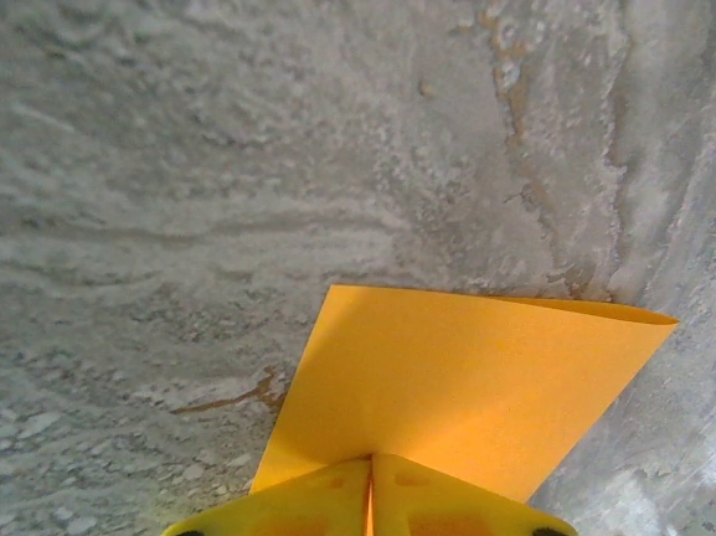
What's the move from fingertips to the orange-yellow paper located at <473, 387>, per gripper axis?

It needs 2.1 cm right, 1.6 cm up and 0.8 cm forward.

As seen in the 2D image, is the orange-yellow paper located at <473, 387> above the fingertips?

Yes.

